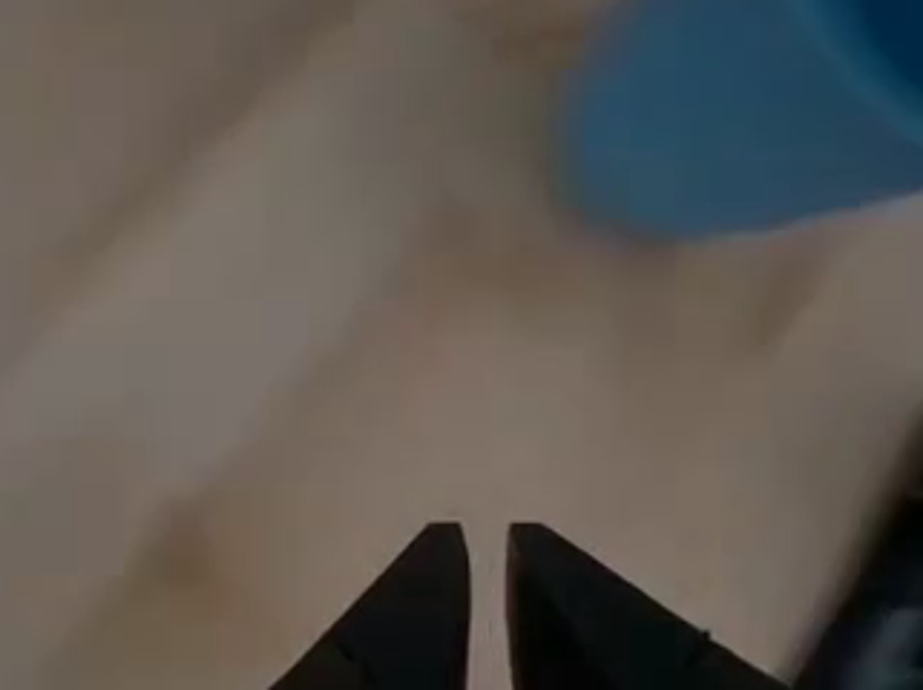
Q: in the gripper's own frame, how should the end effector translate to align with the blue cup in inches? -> 2.0 inches right and 2.1 inches up
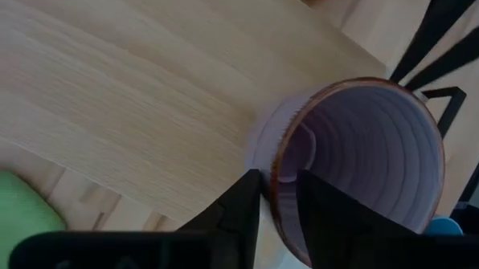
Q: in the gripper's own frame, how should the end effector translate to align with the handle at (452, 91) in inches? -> 5.6 inches right and 0.9 inches up
